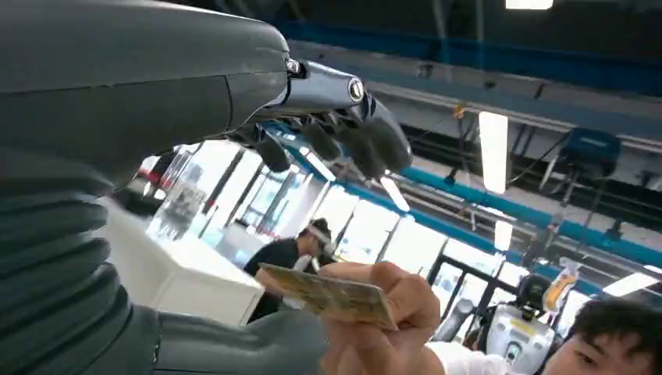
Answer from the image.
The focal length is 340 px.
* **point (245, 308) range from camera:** 636 millimeters
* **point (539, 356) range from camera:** 1743 millimeters
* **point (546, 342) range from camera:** 1765 millimeters
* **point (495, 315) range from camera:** 1826 millimeters
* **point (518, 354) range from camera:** 1738 millimeters
